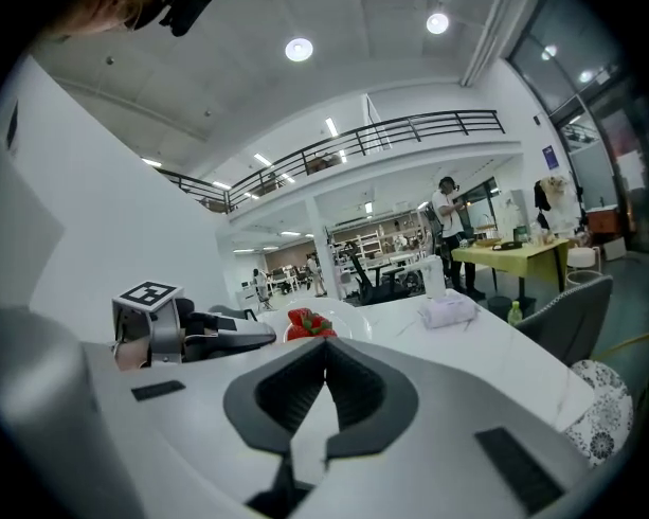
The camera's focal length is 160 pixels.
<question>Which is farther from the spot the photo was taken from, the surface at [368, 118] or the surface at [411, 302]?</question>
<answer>surface at [368, 118]</answer>
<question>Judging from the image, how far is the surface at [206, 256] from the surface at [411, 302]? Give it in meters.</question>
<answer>2.36</answer>
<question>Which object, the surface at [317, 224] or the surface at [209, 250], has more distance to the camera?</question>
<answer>surface at [317, 224]</answer>
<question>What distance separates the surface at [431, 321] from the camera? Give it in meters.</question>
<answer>0.44</answer>
